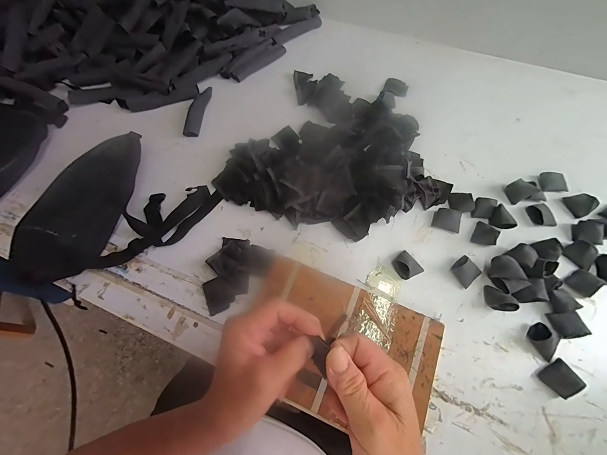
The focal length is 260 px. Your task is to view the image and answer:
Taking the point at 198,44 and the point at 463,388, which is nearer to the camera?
the point at 463,388

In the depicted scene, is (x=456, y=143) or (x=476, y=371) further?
(x=456, y=143)

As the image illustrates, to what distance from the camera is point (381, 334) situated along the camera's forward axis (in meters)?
0.38

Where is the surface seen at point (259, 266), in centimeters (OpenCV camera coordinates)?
(-7.1, 6.4, 42.7)

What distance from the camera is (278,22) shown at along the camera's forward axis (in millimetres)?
695

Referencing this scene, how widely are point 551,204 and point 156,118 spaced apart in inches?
31.66

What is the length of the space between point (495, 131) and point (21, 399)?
186.0 centimetres

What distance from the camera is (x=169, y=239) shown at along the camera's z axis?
45.4cm

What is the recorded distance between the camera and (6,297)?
1090mm

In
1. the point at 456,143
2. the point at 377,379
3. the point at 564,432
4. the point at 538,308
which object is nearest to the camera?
the point at 377,379

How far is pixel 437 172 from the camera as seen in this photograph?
51.1 centimetres

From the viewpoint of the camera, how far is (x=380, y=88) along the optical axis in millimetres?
606

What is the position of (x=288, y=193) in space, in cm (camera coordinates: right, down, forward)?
(-2.5, -5.7, 43.9)

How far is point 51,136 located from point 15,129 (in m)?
0.09

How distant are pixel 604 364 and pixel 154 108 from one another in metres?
0.92

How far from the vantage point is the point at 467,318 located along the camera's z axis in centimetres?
40.0

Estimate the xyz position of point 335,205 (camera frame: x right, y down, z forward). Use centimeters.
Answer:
(5.6, -3.9, 46.0)

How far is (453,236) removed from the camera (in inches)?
17.92

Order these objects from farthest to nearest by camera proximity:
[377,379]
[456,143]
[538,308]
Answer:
[456,143] > [538,308] > [377,379]

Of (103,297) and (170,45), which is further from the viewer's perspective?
(170,45)

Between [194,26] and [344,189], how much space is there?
1.915ft

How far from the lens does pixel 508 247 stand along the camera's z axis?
1.440 ft

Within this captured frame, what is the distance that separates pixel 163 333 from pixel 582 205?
2.411 feet
